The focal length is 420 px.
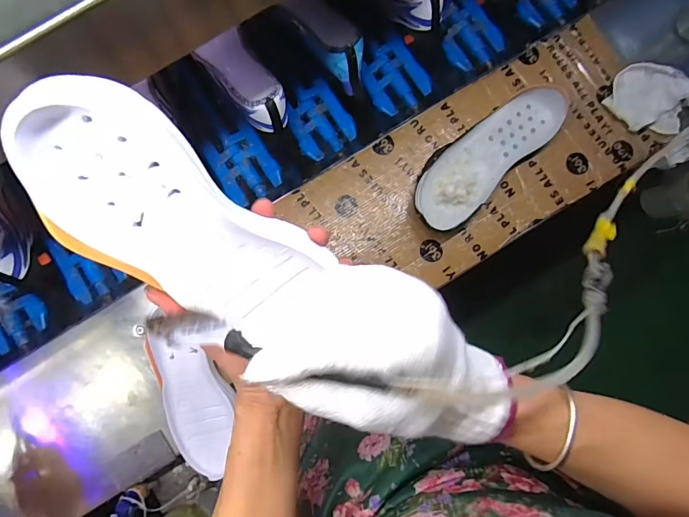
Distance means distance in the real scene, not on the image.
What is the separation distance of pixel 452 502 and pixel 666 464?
13.4cm

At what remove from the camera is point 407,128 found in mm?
609

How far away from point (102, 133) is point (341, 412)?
0.194 metres

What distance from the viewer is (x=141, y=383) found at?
1.944ft

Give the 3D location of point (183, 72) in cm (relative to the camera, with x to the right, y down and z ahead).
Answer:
(-23.9, -27.6, 61.6)

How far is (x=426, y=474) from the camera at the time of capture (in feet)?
1.134

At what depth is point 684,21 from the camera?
0.594m

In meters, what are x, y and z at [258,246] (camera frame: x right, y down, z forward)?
(-0.057, -0.008, 0.274)

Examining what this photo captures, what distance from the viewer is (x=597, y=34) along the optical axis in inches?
24.27

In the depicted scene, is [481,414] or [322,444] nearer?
[481,414]

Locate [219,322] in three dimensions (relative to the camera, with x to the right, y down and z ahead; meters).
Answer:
(-0.080, 0.041, 0.266)

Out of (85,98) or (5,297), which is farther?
(5,297)

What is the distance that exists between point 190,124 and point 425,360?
567 mm

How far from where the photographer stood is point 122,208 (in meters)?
0.242

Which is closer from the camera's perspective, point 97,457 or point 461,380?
point 461,380

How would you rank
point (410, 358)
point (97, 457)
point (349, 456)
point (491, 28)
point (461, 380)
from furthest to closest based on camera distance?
point (491, 28) > point (97, 457) > point (349, 456) > point (461, 380) > point (410, 358)

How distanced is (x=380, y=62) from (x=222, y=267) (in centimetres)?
50.1

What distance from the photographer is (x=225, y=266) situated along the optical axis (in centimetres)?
27.9

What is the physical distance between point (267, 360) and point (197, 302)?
0.087 metres

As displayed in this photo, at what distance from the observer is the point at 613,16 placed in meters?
0.638

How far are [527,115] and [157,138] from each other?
0.526 meters

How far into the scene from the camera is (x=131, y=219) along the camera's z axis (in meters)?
0.246

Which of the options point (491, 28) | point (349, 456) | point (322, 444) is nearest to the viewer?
point (349, 456)
